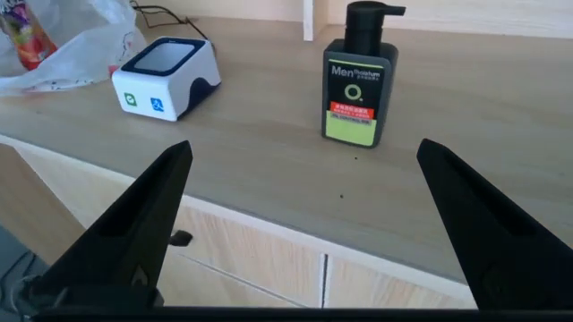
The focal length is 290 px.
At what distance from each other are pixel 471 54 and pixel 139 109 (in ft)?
1.616

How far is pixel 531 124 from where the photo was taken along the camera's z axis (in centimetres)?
31.8

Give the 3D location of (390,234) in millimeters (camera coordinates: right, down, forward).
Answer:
(84, 57, 232)

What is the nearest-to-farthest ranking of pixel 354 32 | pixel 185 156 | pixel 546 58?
1. pixel 185 156
2. pixel 354 32
3. pixel 546 58

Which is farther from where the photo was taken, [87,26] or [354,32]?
[87,26]

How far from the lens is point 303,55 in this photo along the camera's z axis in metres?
0.488

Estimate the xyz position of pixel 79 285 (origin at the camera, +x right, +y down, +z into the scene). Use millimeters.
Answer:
(-43, 26, 61)

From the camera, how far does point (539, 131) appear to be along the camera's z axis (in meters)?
0.309

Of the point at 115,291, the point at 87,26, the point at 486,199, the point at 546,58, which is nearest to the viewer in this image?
the point at 115,291

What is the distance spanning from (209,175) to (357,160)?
152 millimetres

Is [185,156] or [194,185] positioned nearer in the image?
[185,156]

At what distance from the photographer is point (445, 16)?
506 mm

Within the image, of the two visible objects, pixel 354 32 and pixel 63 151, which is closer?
pixel 354 32

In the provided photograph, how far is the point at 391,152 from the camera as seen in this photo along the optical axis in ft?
0.991

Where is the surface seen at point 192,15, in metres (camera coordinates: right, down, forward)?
(-0.226, -0.363, 0.717)

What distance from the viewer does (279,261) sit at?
0.277 metres

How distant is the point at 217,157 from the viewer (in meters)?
0.319

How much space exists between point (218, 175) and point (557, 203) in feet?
0.982

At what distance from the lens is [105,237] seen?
2.87 inches

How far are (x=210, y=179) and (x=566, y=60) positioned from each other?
1.691 feet

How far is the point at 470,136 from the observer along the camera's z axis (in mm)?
312

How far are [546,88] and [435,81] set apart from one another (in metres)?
0.129

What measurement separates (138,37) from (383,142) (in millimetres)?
464
